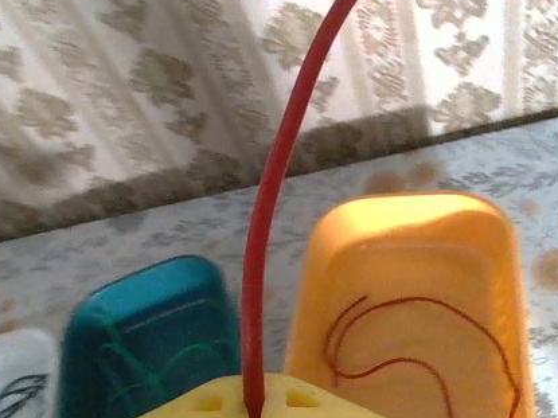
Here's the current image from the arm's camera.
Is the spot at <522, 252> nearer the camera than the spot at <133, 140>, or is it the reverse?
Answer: spot at <522, 252>
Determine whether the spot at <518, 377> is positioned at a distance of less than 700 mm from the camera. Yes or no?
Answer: Yes.
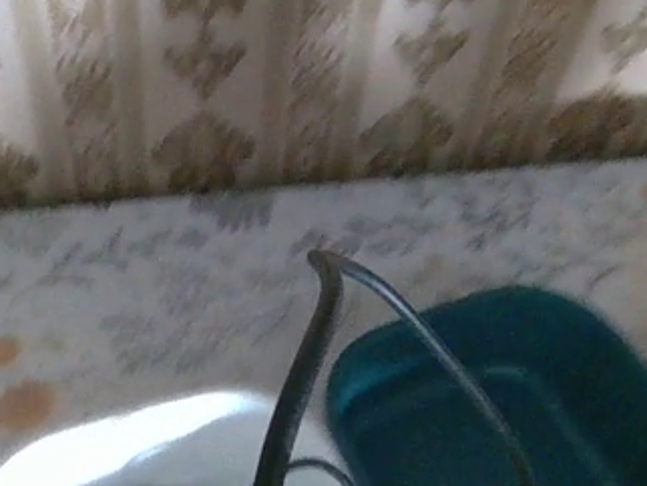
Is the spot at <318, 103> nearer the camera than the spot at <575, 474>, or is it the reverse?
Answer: spot at <575, 474>
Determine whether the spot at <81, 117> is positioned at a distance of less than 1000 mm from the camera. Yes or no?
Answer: Yes.
